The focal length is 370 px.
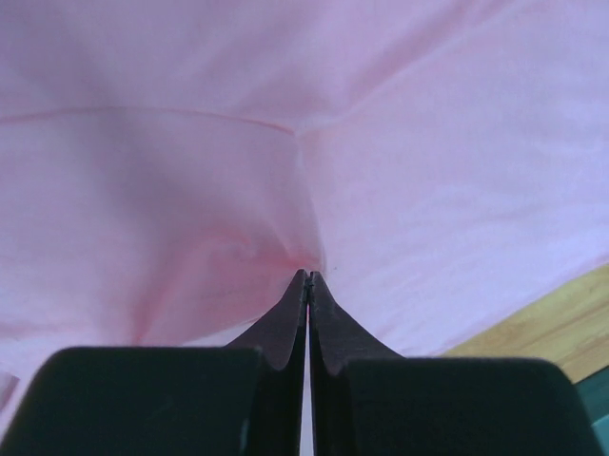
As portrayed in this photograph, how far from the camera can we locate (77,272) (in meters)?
0.172

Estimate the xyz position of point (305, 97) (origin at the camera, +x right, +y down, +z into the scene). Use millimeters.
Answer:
(-2, -60, 166)

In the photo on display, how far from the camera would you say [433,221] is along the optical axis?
229mm

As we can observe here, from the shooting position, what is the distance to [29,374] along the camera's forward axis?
18.9cm

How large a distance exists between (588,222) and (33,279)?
36.1cm

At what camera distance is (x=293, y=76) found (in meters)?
0.160

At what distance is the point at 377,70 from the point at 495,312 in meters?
0.225

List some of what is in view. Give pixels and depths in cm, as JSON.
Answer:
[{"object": "pink cloth", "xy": [285, 143], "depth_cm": 17.3}]

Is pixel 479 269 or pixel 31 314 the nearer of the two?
pixel 31 314

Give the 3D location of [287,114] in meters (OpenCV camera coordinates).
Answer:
(-0.010, -0.052, 0.167)

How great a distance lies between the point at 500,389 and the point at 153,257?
174 mm

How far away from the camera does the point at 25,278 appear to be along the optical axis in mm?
167

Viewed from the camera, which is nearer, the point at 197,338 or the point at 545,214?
the point at 197,338

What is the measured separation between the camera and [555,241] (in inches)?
11.02

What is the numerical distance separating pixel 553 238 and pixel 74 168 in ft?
1.016

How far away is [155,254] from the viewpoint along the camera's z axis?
17.8cm

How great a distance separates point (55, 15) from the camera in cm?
12.7

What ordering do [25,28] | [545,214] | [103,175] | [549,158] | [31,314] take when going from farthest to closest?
[545,214], [549,158], [31,314], [103,175], [25,28]
